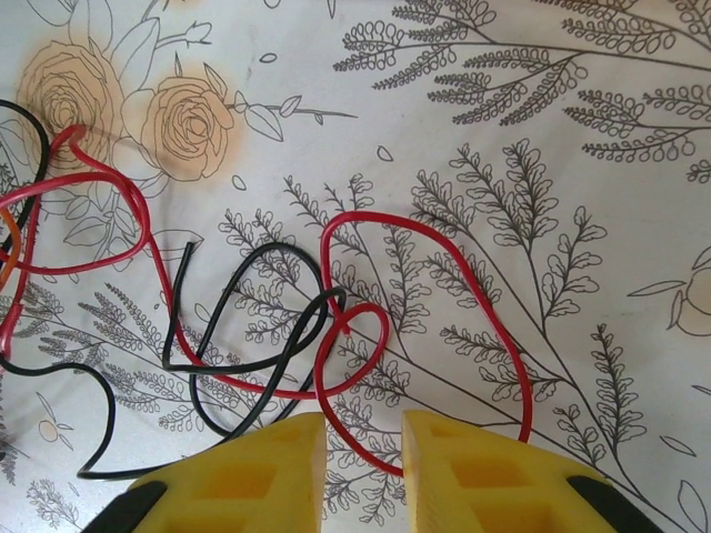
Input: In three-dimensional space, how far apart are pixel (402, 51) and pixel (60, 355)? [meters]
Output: 0.137 m
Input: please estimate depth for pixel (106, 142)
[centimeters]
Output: 11.9 cm
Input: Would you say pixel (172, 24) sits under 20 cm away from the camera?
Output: yes
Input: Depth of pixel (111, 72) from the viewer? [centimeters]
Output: 11.5 cm
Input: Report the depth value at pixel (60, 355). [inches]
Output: 5.4 in
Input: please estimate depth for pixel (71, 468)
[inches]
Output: 5.7 in
